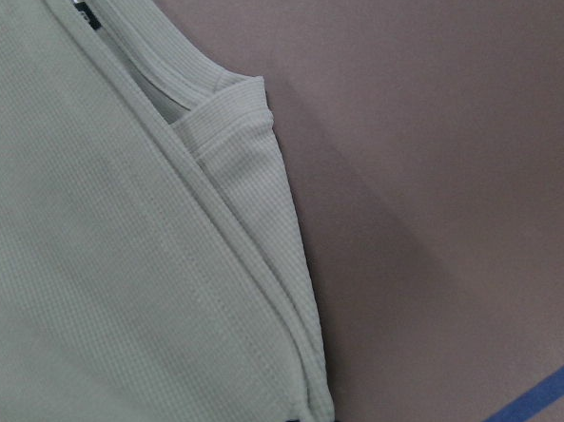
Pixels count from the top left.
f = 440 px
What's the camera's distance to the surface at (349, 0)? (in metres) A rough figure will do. Estimated at 0.20 m.
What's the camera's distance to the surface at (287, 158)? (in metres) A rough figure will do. Estimated at 0.20 m.
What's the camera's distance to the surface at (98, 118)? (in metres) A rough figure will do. Estimated at 0.20 m.
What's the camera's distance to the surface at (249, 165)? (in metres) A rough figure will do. Estimated at 0.20 m.
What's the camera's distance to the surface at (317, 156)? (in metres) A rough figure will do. Estimated at 0.20 m.
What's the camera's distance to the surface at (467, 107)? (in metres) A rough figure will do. Estimated at 0.20 m.
